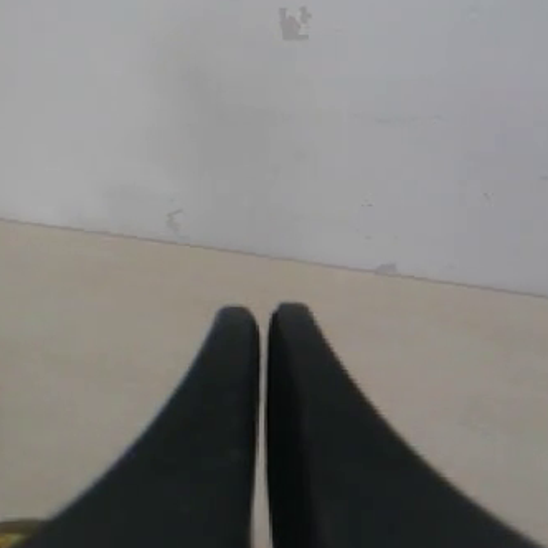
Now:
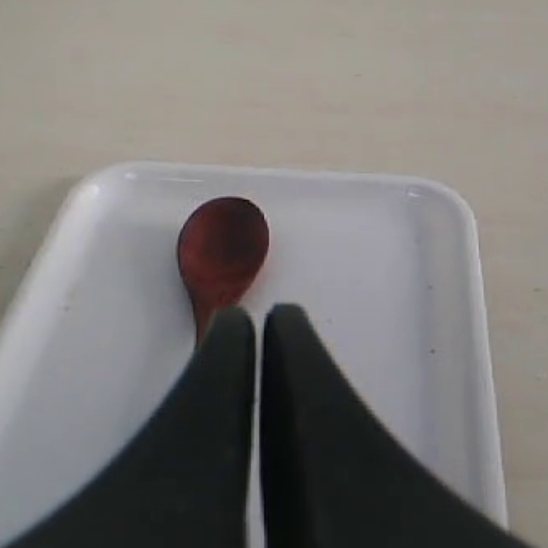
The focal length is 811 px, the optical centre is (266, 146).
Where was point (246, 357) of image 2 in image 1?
on the gripper
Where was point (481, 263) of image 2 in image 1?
out of view
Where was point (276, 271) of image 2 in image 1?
out of view
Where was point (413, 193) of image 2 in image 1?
out of view
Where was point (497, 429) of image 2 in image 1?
out of view
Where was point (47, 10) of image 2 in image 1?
hidden
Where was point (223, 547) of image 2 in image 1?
on the gripper
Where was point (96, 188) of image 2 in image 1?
out of view
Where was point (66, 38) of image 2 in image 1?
hidden
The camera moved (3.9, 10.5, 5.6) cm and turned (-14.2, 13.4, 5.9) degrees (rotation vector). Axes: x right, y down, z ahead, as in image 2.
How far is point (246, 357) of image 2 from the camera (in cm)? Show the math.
In image 1: it moves with the camera, so can't triangulate
Estimated depth ~ 9.8 cm
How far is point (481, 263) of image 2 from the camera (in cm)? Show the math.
In image 1: out of view, so can't triangulate
Estimated depth ~ 38.1 cm
